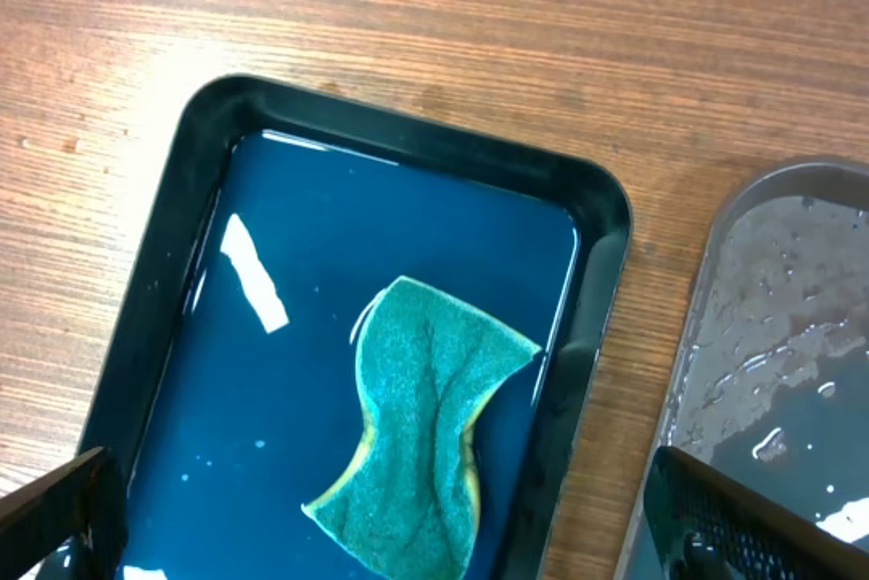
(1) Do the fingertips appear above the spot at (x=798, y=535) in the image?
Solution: Yes
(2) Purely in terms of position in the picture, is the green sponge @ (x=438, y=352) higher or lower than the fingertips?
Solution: Higher
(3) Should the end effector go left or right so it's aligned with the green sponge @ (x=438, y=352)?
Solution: Right
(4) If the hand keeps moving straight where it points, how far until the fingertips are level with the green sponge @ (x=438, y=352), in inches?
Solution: 4.2 inches
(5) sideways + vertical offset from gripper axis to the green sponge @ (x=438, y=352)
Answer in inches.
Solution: Right 0.8 inches and down 1.6 inches
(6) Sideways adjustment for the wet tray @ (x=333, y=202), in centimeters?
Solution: Left 2.5 centimeters
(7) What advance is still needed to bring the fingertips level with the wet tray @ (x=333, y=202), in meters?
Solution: 0.170 meters
